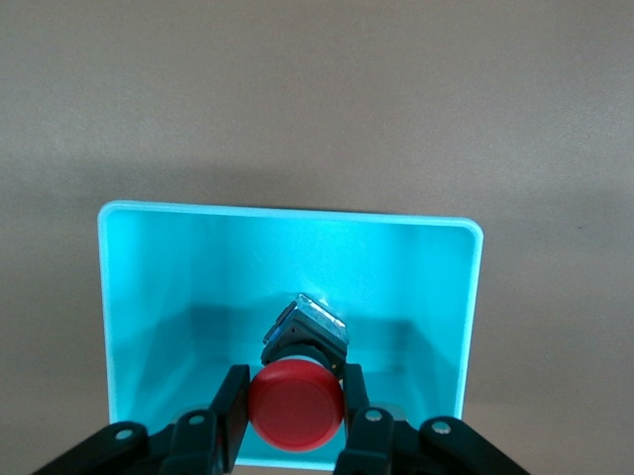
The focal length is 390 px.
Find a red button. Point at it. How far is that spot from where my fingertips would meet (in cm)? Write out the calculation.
Where the fingertips would meet: pixel (296, 386), depth ~ 16.4 cm
Red button: pixel (295, 396), depth ~ 14.0 cm
Forward = object depth - fingertip depth = 14.0 - 16.4 = -2.4 cm
Right of the fingertips ~ 0.1 cm
Down from the fingertips ~ -0.6 cm
Distance = sqrt(forward**2 + right**2 + down**2) = sqrt((-2.4)**2 + 0.1**2 + (-0.6)**2) = 2.5 cm
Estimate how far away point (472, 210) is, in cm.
20.8
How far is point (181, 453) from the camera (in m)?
0.095
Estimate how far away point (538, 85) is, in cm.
19.6
